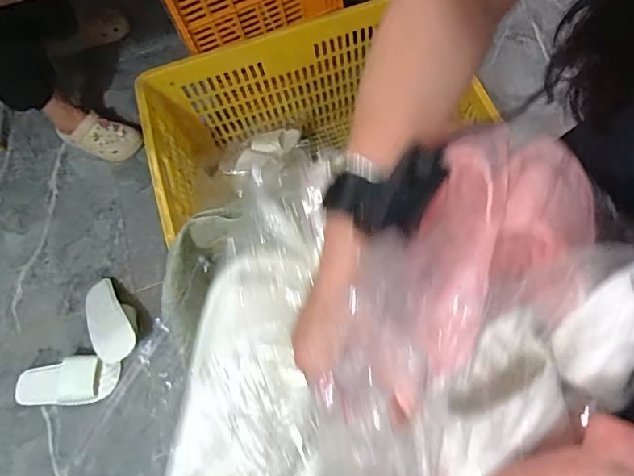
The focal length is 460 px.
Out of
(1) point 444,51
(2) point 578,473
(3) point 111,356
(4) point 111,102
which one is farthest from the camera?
(4) point 111,102

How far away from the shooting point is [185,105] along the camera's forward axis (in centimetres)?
109.0

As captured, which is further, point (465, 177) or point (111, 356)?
point (111, 356)

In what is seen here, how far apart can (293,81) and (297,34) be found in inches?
5.92

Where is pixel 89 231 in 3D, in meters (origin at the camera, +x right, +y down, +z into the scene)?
(-0.618, -0.028, 1.353)

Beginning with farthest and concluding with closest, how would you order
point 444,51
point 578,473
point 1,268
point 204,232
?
point 1,268 → point 204,232 → point 444,51 → point 578,473

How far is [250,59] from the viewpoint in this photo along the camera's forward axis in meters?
1.030

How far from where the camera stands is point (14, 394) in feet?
3.967

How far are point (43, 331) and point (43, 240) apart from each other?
0.832ft

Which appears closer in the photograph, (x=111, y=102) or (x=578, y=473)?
(x=578, y=473)

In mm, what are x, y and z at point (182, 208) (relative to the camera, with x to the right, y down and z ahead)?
(-275, -67, 998)

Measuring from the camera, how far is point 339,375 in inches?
12.36

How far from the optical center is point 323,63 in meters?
1.110

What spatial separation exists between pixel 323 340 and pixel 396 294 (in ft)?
0.203

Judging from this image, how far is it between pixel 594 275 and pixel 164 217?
74.0cm

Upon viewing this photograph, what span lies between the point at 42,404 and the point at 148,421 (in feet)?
0.847

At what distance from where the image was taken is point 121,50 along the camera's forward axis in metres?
1.561

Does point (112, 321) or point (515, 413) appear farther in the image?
point (112, 321)

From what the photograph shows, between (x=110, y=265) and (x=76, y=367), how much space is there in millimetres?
261

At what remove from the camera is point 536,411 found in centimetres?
28.9

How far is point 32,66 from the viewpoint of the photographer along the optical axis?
1397 mm

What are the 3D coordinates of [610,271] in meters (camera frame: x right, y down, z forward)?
(0.203, 0.023, 0.309)

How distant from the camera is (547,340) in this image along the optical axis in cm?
31.1
